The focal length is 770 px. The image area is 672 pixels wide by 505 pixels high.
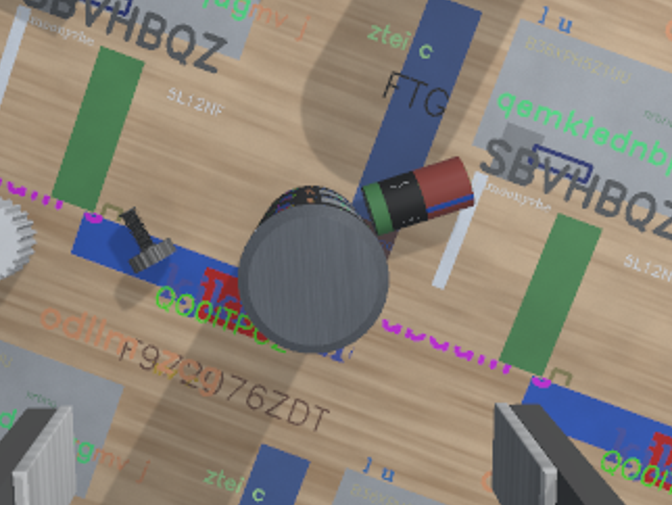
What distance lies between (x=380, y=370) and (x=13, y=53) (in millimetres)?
252

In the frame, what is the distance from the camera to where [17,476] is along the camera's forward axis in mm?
104

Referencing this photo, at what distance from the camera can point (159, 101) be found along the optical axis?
385 millimetres

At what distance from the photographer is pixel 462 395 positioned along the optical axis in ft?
1.35

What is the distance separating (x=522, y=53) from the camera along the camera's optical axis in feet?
1.28

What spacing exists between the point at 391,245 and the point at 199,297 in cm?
10.4

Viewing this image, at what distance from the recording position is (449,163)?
0.38 meters

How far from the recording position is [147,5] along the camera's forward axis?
0.38 metres

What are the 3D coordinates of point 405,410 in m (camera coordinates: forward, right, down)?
(0.413, 0.036, 0.083)

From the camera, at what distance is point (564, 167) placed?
1.305 ft

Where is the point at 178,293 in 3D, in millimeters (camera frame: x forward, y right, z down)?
(400, -83, 21)

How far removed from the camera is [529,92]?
392 mm

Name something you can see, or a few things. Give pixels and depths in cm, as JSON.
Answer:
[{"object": "bolt", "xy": [145, 243], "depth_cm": 38.0}, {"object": "battery", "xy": [418, 195], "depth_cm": 37.1}, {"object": "can", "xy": [314, 272], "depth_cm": 26.5}]
